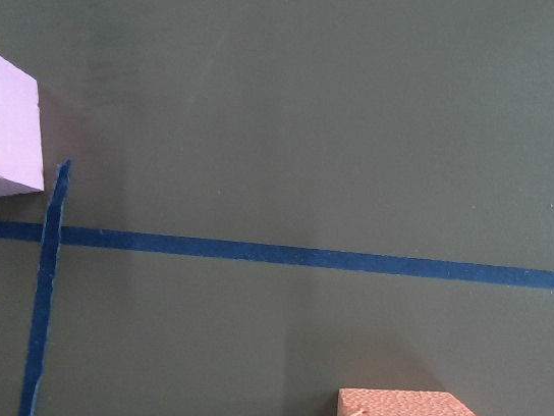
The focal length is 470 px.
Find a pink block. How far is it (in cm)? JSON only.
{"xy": [13, 112], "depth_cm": 23.1}
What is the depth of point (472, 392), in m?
0.251
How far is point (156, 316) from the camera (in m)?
0.249
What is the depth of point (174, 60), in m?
0.258
